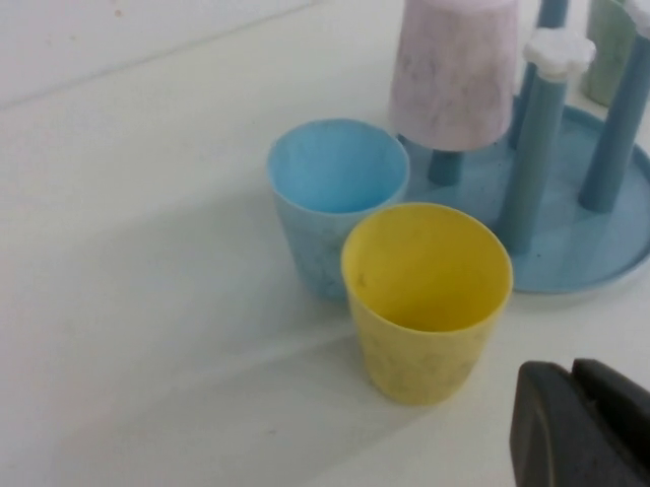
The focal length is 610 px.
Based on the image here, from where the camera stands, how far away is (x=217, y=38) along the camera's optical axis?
0.584 meters

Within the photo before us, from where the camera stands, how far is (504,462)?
312 millimetres

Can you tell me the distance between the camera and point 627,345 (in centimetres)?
35.3

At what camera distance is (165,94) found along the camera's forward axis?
533 mm

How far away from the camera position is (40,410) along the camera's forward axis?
34.2 centimetres

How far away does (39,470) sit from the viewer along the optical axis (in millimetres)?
319

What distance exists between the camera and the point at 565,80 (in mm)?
302

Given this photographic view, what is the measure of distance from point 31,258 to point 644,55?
1.293 ft

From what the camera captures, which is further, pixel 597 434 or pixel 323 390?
pixel 323 390

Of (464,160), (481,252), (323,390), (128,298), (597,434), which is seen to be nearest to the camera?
(597,434)

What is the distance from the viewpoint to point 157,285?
15.60 inches

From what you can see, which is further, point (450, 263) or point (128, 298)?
point (128, 298)

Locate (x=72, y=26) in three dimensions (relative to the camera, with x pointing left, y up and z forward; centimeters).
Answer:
(20.4, 18.5, 50.8)

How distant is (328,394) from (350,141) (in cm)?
14.7

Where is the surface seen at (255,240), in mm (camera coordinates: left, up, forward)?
(45, 7, 419)

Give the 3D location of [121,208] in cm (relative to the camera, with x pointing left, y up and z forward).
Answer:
(14.4, 3.1, 44.4)

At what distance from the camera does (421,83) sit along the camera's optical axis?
1.190 ft

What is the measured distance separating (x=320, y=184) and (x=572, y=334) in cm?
17.3

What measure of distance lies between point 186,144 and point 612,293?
0.326m

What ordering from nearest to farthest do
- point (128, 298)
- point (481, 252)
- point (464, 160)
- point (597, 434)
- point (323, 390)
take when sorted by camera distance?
point (597, 434), point (481, 252), point (323, 390), point (128, 298), point (464, 160)

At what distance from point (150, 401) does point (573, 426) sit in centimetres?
29.3

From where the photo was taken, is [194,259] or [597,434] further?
[194,259]

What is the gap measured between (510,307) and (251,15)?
1.257 feet
